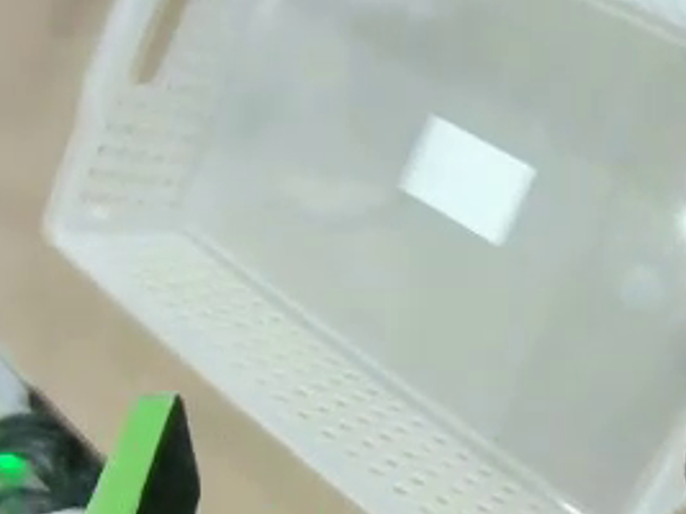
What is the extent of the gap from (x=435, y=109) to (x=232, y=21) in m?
0.111

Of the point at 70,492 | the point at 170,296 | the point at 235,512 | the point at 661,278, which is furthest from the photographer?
the point at 70,492

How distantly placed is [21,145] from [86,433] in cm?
17.7

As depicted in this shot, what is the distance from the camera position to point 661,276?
1.105ft

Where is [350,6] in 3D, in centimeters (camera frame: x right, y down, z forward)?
(0.3, -11.3, 41.1)

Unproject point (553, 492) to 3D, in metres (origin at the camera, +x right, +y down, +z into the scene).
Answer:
(0.083, 0.096, 0.362)

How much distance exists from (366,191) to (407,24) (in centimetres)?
7.5

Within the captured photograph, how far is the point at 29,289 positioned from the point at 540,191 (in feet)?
1.071

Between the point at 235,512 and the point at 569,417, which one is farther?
the point at 235,512

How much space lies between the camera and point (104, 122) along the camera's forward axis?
408 millimetres

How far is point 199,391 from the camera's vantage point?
0.470m

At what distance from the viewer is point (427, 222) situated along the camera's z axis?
0.392m

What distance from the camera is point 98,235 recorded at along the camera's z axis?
42.9 cm

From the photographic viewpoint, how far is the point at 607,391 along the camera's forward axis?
0.349m

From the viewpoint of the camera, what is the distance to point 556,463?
1.186ft

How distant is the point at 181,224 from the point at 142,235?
0.025 meters

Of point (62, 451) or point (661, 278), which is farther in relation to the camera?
point (62, 451)

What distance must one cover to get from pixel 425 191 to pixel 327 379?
0.089 meters

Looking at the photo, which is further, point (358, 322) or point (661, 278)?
point (358, 322)

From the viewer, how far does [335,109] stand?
417mm

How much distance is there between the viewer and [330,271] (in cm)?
42.0

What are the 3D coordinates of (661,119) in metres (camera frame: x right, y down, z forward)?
(0.120, -0.050, 0.334)

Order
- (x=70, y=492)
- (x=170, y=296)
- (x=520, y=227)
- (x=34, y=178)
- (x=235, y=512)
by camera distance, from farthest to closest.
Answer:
1. (x=70, y=492)
2. (x=34, y=178)
3. (x=235, y=512)
4. (x=170, y=296)
5. (x=520, y=227)
